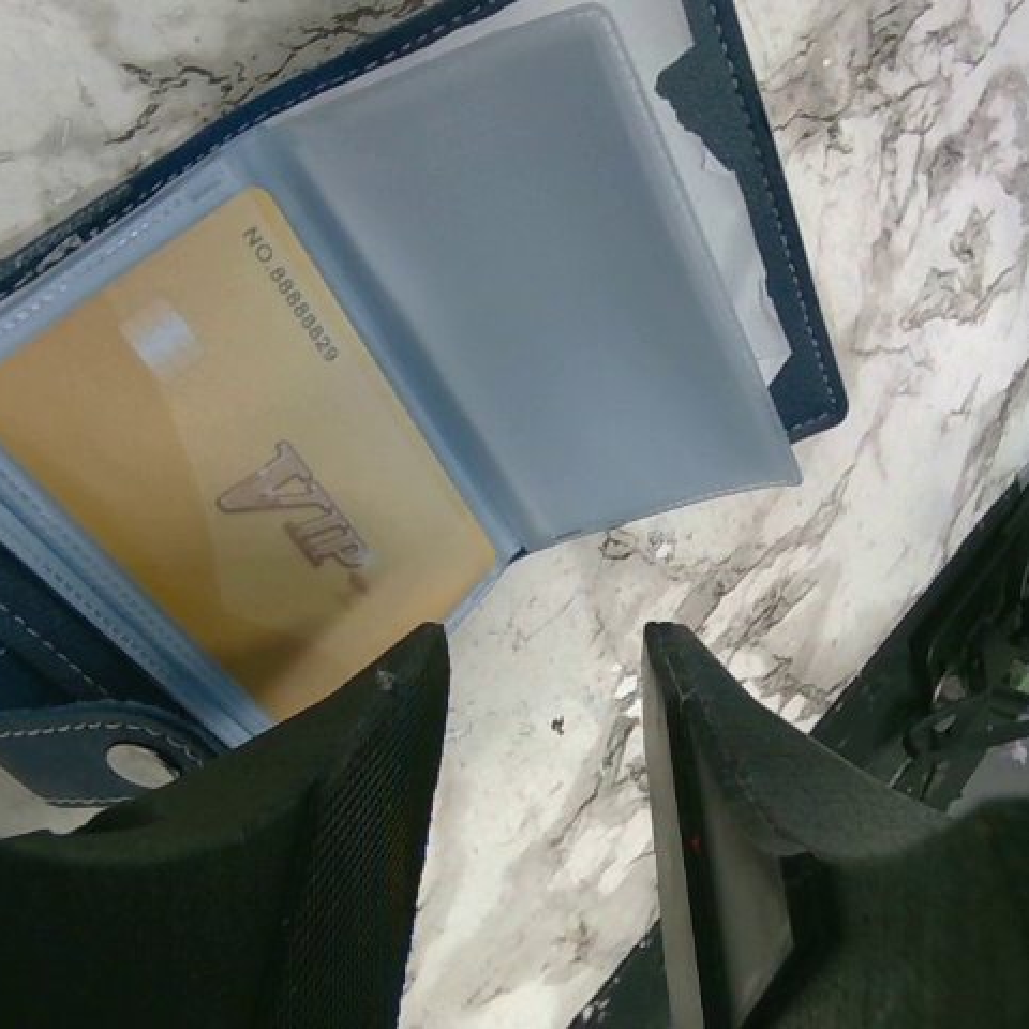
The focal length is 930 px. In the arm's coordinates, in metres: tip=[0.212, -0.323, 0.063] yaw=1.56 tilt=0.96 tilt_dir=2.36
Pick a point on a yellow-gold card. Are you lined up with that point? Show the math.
Yellow-gold card: at (198, 412)
Where the gripper would land, going straight down: (400, 587)
Gap right in the picture ≈ -0.035 m
Gap up in the picture ≈ 0.037 m
Picture right, in the arm's axes = (cos(yaw), sin(yaw)) = (cos(1.56), sin(1.56)) = (0.011, 1.000)
Picture up, in the arm's axes = (-sin(yaw), cos(yaw)) = (-1.000, 0.011)
Move = gap right × picture right + gap up × picture up = -0.035 × (0.011, 1.000) + 0.037 × (-1.000, 0.011) = (-0.037, -0.035) m
New position = tip + move = (0.212, -0.323) + (-0.037, -0.035) = (0.175, -0.358) m
Distance to move = √((-0.037)² + (-0.035)²) = 0.051 m
Lined up (within 0.02 m)? 0.051 ≥ 0.02, so no
